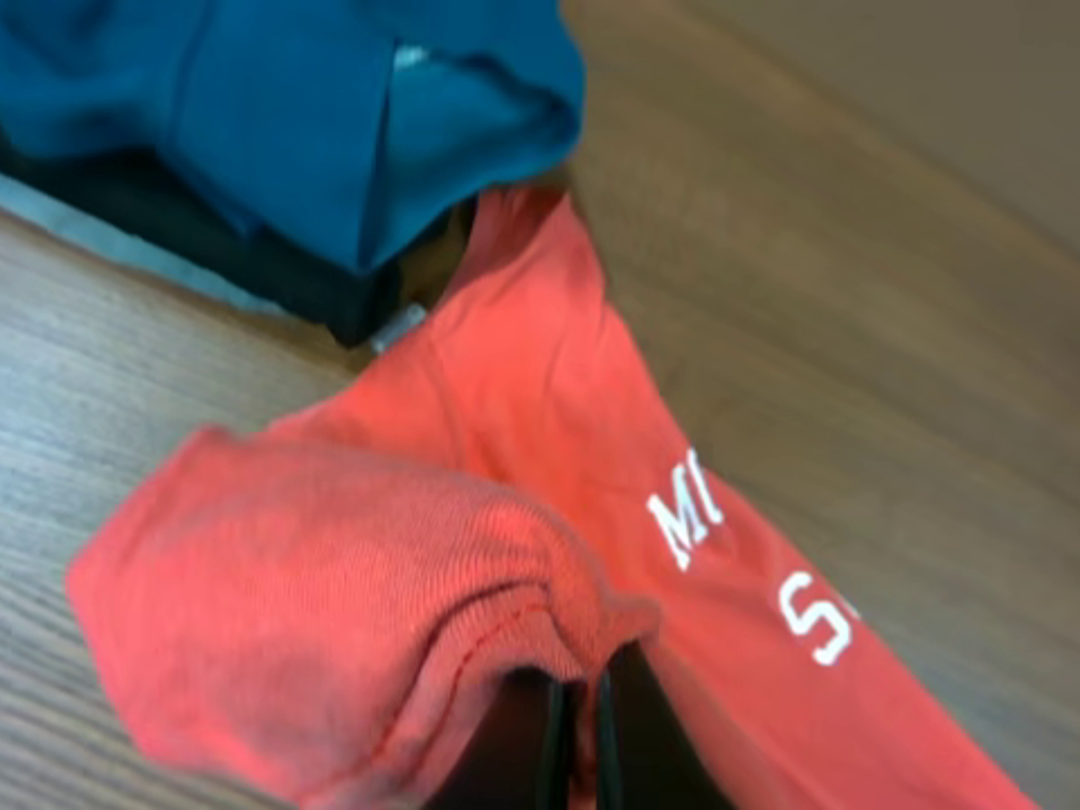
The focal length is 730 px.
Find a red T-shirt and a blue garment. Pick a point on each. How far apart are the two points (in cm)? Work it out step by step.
Red T-shirt: at (509, 394), depth ≈ 37.7 cm
Blue garment: at (340, 113), depth ≈ 28.4 cm
Offset in the image plane ≈ 12.2 cm
Depth offset = 37.7 - 28.4 = 9.3 cm
Total distance = √(offset in the image plane² + depth offset²) = √(12.2² + 9.3²) = 15.3 cm
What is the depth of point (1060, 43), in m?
0.472
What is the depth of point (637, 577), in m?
0.377
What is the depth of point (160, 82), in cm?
26.0
